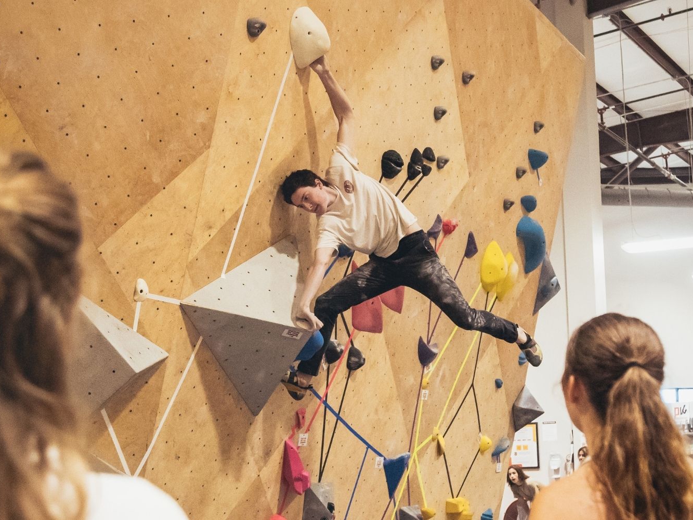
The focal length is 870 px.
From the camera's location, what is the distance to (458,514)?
4664mm

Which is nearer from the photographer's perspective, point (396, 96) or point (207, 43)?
point (207, 43)

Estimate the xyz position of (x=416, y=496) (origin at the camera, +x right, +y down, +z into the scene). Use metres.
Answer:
(0.36, 1.21, 4.41)

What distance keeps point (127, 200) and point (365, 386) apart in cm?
159

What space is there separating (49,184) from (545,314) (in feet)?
23.6

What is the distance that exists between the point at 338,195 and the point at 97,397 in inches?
47.0

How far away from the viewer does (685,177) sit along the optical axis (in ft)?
49.6

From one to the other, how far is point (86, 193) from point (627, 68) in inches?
348

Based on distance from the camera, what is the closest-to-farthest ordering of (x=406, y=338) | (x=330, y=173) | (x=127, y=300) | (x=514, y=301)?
(x=127, y=300), (x=330, y=173), (x=406, y=338), (x=514, y=301)

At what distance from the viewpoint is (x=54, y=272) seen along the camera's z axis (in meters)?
0.79

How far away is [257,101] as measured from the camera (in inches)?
124

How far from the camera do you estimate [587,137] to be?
7708 mm

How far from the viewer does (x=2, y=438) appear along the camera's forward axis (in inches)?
28.3

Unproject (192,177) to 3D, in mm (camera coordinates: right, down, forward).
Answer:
(-509, -276, 2937)

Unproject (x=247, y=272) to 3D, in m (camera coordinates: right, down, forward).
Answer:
(-0.35, 0.04, 3.15)

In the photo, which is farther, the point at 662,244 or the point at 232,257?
the point at 662,244

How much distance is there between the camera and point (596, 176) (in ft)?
24.8

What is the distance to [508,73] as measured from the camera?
15.5 feet

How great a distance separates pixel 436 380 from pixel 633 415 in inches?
120

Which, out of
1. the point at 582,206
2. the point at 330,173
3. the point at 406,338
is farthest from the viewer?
the point at 582,206

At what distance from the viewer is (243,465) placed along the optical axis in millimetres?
3246

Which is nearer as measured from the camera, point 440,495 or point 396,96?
point 396,96

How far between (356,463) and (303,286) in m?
1.00
